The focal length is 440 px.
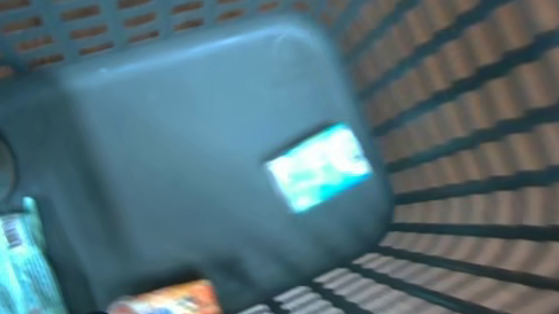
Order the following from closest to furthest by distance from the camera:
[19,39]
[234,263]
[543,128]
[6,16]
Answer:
[543,128]
[6,16]
[19,39]
[234,263]

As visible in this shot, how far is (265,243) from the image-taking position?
14.63 inches

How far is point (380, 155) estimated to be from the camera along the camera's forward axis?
39.7 centimetres

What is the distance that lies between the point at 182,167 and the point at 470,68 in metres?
0.235

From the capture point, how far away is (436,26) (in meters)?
0.288

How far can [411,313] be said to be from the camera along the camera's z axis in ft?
0.843

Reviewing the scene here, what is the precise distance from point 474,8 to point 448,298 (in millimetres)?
177

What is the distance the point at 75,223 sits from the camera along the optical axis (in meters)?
0.347

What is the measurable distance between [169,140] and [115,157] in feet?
0.144

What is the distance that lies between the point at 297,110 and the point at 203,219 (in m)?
0.129

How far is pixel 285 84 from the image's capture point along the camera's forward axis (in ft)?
1.327

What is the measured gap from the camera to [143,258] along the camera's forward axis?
351mm

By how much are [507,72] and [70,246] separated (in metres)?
0.332

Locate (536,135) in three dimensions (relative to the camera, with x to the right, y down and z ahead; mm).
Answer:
(149, -13, 242)

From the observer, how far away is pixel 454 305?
9.69 inches

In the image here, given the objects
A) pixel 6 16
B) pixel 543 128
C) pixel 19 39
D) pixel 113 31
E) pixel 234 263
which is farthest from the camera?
pixel 234 263

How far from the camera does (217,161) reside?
0.378 meters

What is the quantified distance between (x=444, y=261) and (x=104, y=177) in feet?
0.887

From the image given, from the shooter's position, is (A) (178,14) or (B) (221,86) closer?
(A) (178,14)

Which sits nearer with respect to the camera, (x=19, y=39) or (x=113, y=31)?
(x=19, y=39)

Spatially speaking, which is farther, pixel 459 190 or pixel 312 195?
pixel 312 195

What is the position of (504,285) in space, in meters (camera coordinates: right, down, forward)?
(0.131, 0.075, 0.239)

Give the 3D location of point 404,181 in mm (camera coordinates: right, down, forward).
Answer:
(110, 21, 373)
